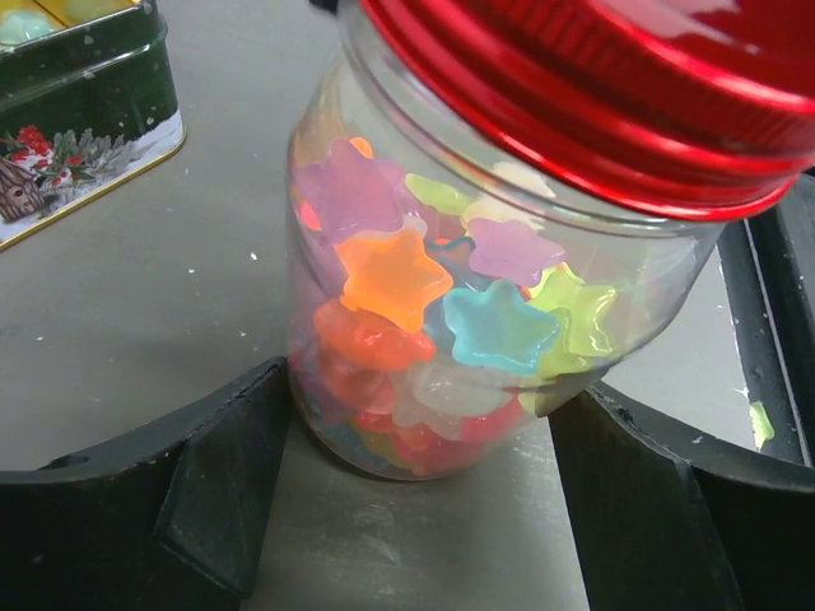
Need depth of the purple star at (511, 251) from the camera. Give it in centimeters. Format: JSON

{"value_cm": 7.9}

